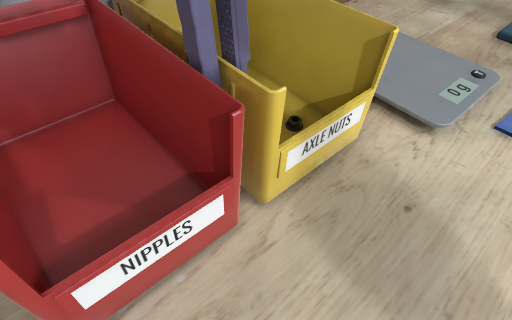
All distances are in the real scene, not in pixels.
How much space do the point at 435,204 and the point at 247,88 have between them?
0.211 metres

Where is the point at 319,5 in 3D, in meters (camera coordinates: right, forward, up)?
(0.062, 0.326, 0.151)

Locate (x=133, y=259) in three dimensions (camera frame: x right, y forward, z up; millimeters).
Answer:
(-75, 204, -61)

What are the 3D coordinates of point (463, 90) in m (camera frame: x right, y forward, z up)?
(0.254, 0.408, 0.085)

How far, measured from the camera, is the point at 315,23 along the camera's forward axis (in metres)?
0.339

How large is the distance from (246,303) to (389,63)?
14.29 inches

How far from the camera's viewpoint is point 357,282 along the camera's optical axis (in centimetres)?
25.5

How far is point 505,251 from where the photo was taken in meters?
0.277

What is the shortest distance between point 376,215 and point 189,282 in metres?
0.170

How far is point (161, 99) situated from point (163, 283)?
150 millimetres

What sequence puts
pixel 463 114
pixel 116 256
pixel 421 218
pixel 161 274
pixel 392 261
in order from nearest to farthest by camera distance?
pixel 116 256 → pixel 161 274 → pixel 392 261 → pixel 421 218 → pixel 463 114

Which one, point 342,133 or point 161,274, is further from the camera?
point 342,133

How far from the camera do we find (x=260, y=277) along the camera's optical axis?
0.255 meters

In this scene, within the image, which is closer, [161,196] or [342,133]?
[161,196]

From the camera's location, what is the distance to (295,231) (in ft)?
0.931

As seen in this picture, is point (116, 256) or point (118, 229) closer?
point (116, 256)

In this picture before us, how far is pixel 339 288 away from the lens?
25.1cm

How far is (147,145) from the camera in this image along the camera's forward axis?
34.4 centimetres

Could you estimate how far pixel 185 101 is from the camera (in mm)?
252

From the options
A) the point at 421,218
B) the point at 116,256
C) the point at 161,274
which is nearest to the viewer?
the point at 116,256

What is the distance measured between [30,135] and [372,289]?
1.176ft

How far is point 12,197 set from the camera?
0.961 feet

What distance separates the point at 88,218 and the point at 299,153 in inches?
7.31
